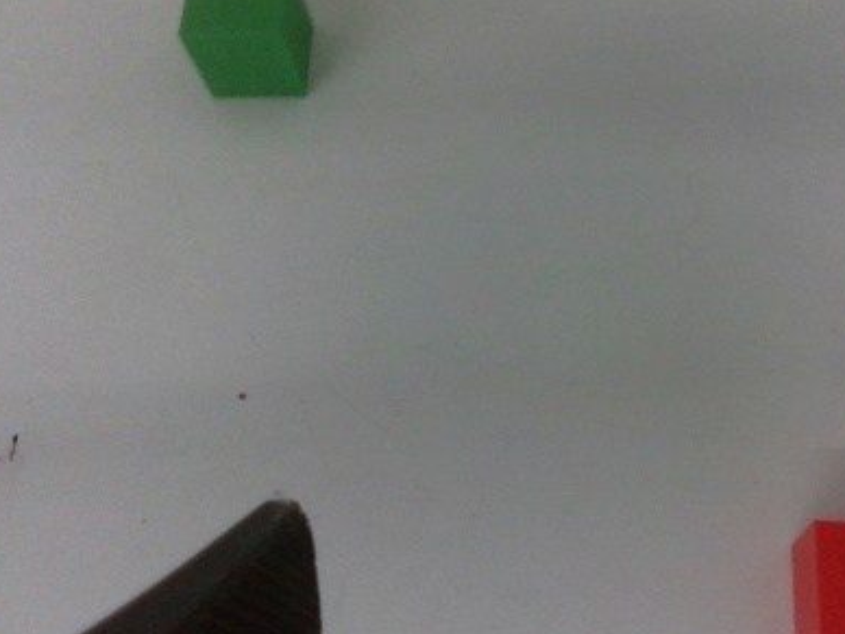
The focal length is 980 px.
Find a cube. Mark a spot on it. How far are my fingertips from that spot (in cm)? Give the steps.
Where the fingertips would meet: at (617, 576), depth ≈ 11.9 cm
Cube: at (245, 20), depth ≈ 48.1 cm
Ahead = object depth - fingertip depth = 48.1 - 11.9 = 36.2 cm
Right of the fingertips ≈ -16.1 cm
Down from the fingertips ≈ -17.4 cm
Total distance = sqrt(ahead^2 + right^2 + down^2) = sqrt(36.2^2 + (-16.1)^2 + (-17.4)^2) = 43.3 cm
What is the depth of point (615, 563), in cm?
42.4
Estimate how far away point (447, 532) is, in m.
0.430
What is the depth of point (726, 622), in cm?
41.4
